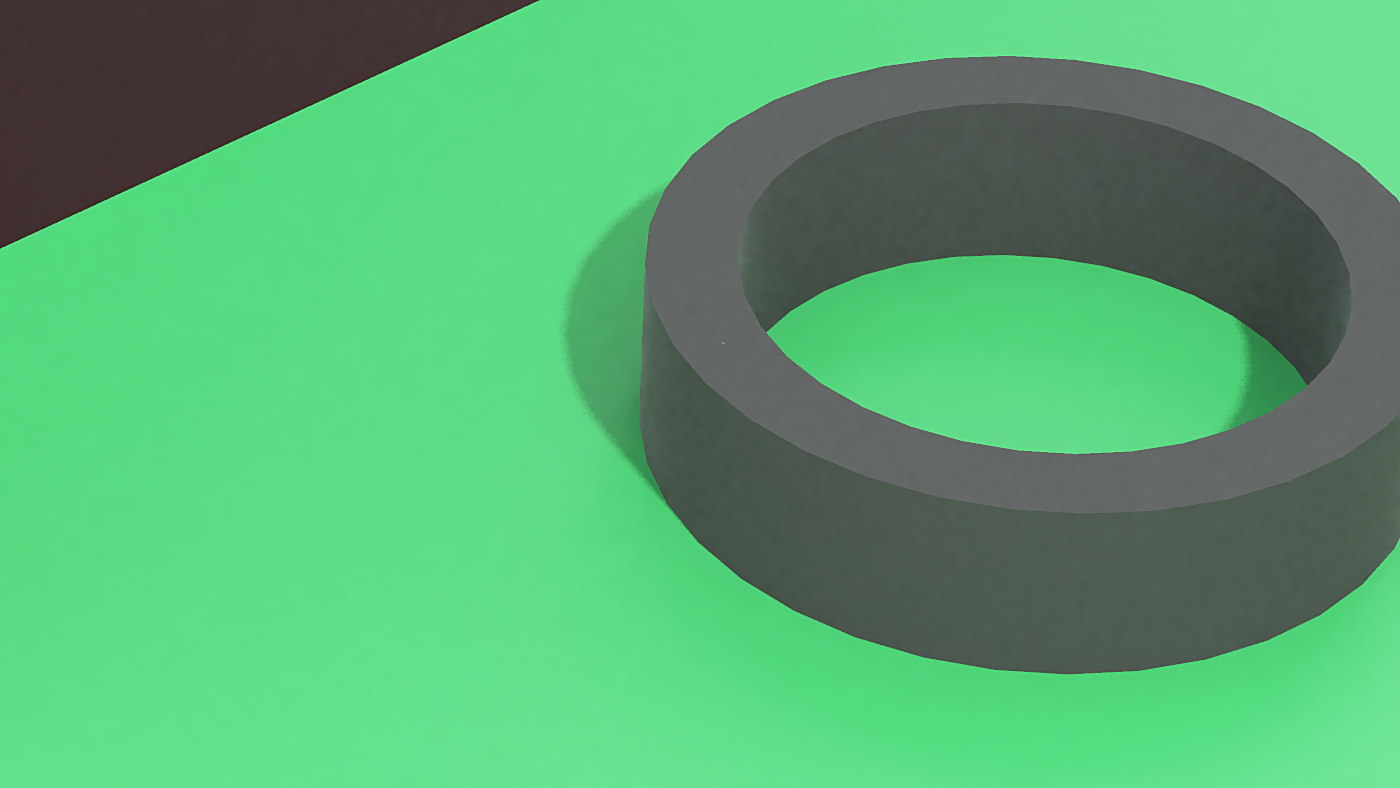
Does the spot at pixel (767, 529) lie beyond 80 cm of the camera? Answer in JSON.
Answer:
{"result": false}
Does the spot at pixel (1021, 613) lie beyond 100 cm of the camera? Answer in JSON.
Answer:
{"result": false}
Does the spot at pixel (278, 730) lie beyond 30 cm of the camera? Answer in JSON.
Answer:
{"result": true}
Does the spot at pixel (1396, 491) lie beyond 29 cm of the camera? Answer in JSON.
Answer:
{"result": true}
